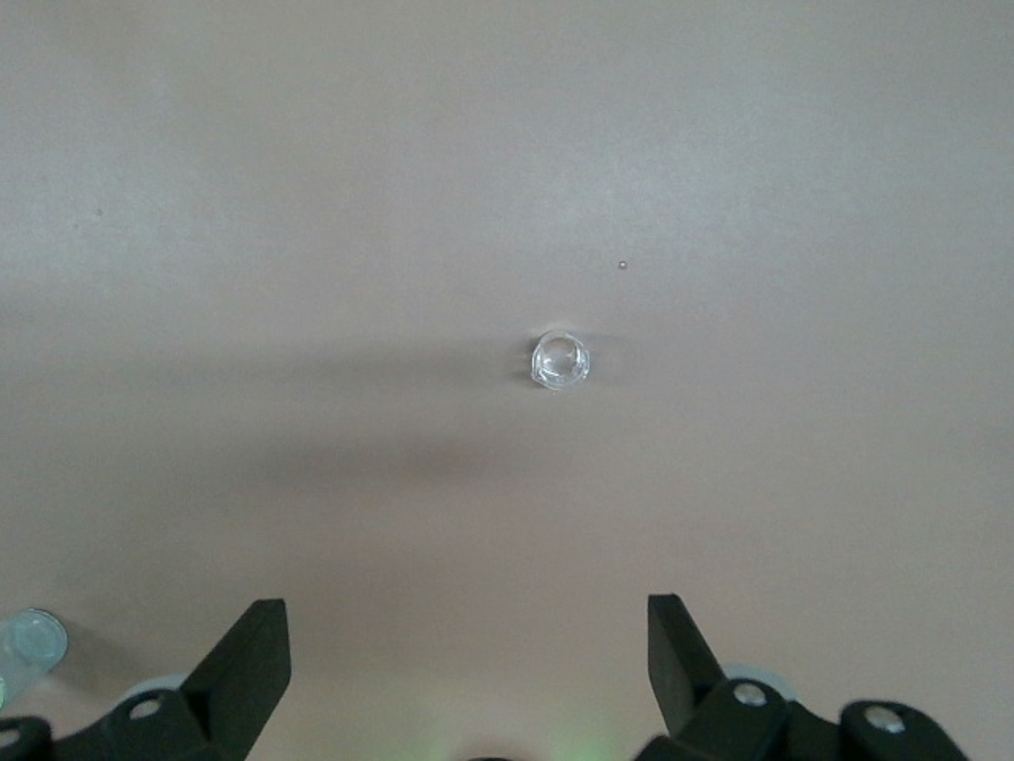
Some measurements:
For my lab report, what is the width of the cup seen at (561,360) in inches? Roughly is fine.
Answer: 2 inches
